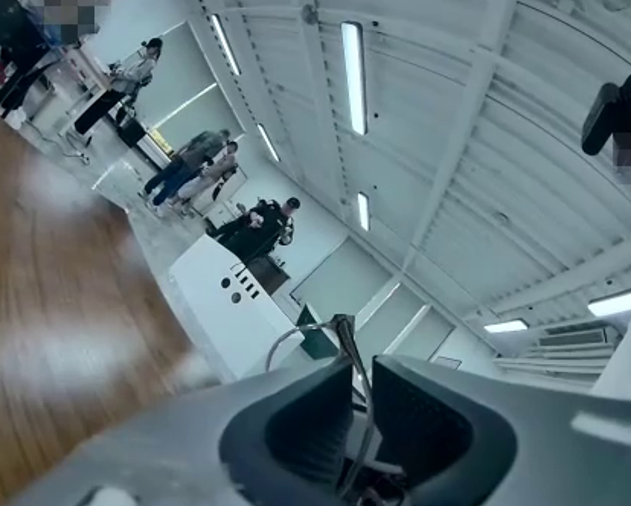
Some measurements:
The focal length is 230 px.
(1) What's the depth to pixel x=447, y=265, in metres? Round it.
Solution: about 3.58 m
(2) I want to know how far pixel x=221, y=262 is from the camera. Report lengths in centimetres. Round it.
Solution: about 234 cm
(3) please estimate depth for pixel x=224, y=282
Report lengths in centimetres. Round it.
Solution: about 227 cm
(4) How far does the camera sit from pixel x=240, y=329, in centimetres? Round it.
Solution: about 210 cm
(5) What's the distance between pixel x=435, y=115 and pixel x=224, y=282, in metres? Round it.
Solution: about 2.61 m
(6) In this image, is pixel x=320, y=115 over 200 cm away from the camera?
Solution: yep
